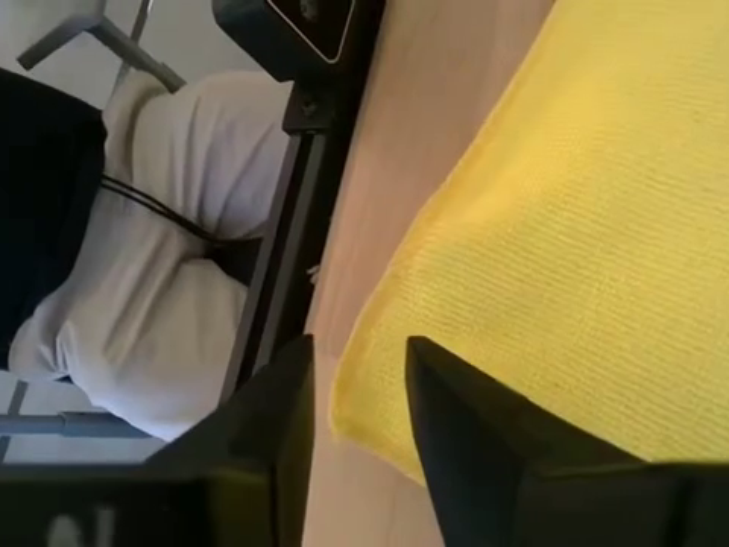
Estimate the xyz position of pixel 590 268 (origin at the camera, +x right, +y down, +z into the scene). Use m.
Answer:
(0.060, -0.001, 0.136)

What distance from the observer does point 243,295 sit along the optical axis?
1.867 feet

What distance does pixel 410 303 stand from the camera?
144mm

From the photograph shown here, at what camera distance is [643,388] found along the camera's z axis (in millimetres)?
126

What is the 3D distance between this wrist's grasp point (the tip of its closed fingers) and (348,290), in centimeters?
6.6

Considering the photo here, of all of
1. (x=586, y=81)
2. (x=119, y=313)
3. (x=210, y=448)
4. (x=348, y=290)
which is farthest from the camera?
(x=119, y=313)

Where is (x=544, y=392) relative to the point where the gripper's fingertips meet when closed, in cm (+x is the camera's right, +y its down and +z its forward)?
(4.5, 1.3, 2.4)

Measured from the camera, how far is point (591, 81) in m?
0.148

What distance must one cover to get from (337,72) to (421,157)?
0.049 m

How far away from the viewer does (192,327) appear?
20.71 inches

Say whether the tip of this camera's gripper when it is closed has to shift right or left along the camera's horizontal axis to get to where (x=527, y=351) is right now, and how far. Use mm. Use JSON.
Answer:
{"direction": "right", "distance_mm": 42}

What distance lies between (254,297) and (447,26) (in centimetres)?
12.2

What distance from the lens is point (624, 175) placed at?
13.8 cm

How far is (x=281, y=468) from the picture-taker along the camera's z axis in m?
0.064

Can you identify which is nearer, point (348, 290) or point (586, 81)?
point (586, 81)

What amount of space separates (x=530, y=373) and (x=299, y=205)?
101 mm

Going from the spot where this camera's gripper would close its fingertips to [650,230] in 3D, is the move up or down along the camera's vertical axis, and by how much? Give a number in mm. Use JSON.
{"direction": "up", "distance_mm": 30}

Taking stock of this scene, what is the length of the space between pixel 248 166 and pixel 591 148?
48.7 centimetres

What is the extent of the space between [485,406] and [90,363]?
565 millimetres

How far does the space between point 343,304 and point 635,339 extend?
0.088 metres

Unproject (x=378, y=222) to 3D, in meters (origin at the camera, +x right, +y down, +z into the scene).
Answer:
(0.005, -0.018, 0.175)

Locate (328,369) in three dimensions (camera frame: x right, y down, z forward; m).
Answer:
(-0.013, 0.033, 0.170)

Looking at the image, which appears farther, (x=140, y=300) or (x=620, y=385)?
(x=140, y=300)

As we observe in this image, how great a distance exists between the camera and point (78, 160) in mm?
564

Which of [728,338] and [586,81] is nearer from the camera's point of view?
[728,338]

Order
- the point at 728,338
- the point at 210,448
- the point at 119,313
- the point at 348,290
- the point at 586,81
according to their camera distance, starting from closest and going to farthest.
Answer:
1. the point at 210,448
2. the point at 728,338
3. the point at 586,81
4. the point at 348,290
5. the point at 119,313

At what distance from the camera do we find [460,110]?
0.556 feet
